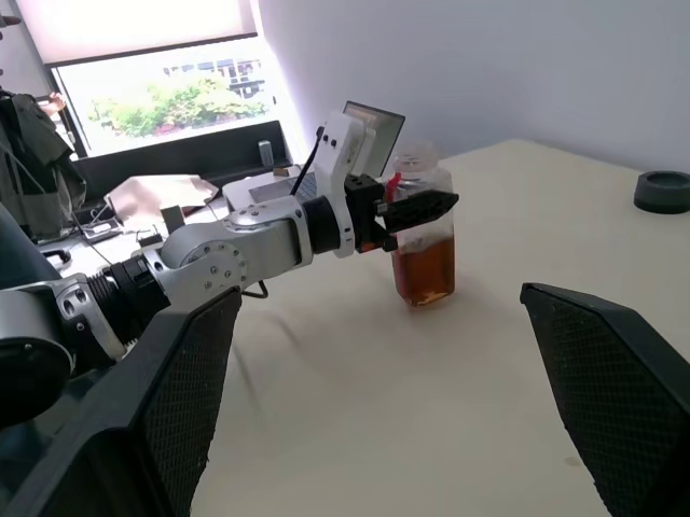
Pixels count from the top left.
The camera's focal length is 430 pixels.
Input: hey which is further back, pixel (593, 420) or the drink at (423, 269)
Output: the drink at (423, 269)
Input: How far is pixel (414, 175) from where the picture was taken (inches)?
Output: 14.4 in
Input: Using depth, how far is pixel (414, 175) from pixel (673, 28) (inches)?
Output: 18.1 in
